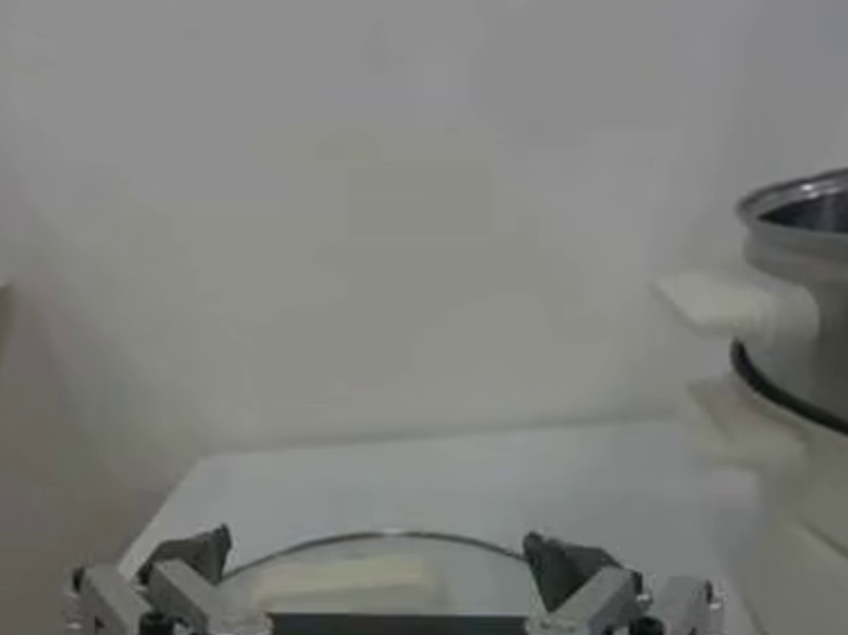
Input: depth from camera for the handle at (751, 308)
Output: 29.1 cm
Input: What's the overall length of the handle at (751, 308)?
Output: 6.5 cm
